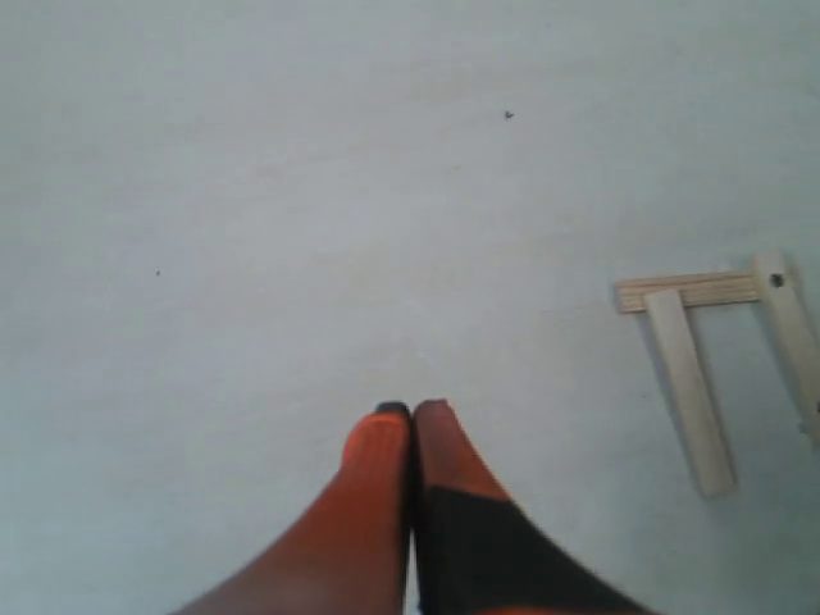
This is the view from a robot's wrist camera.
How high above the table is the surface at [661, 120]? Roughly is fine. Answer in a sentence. It's 0.00 meters up.
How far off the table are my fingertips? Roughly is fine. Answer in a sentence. I'd estimate 0.21 meters.
